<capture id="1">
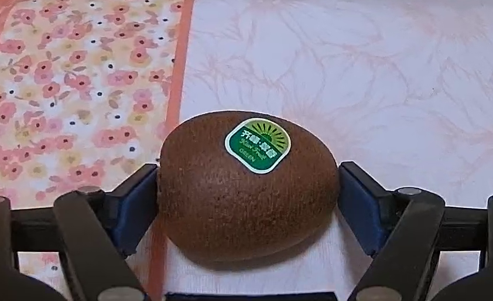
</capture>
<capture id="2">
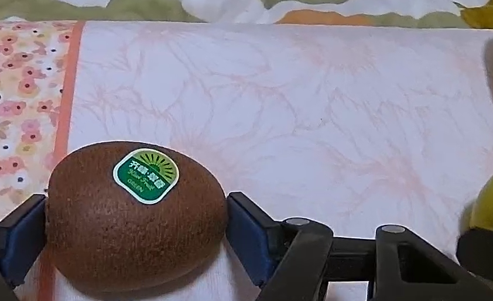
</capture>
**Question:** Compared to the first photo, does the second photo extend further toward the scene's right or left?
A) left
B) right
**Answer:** B) right

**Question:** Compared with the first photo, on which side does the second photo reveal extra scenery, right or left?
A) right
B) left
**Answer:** A) right

